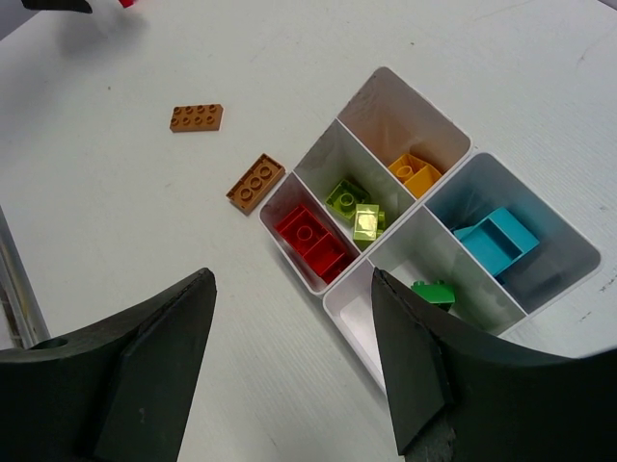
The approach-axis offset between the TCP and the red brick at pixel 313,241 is 11.9 cm.
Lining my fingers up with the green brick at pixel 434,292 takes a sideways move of 10.5 cm right.
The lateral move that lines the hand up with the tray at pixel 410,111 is 8.1 cm right.
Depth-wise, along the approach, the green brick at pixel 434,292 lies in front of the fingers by 7.4 cm.
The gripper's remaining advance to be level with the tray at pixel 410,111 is 16.9 cm.
